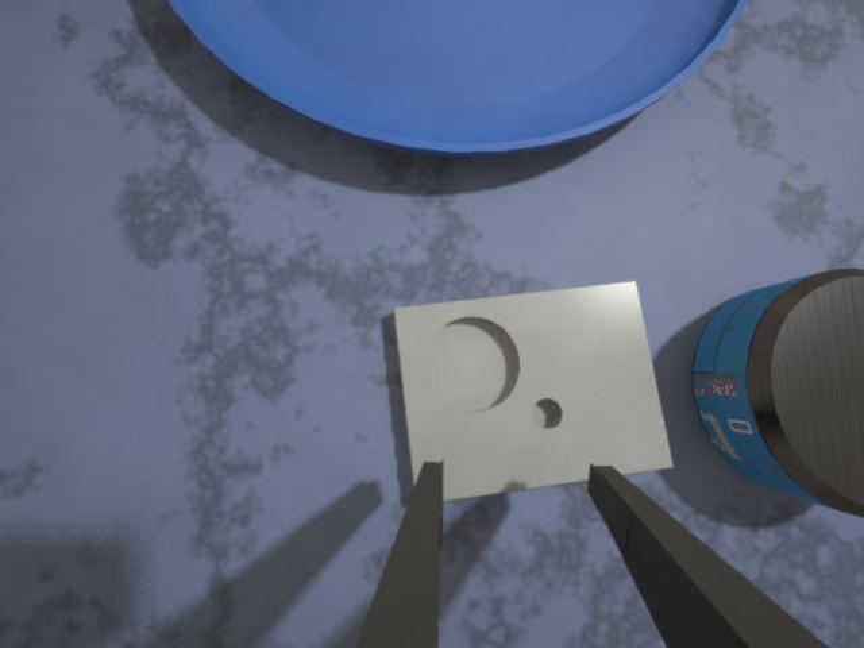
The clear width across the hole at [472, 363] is 3.7 cm.
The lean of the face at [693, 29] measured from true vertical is 64°.
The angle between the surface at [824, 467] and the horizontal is 0°.
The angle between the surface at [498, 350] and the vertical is 90°.
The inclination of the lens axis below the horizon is 82°.
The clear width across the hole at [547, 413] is 1.2 cm.
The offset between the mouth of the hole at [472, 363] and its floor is 0.6 cm.
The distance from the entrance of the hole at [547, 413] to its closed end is 0.7 cm.
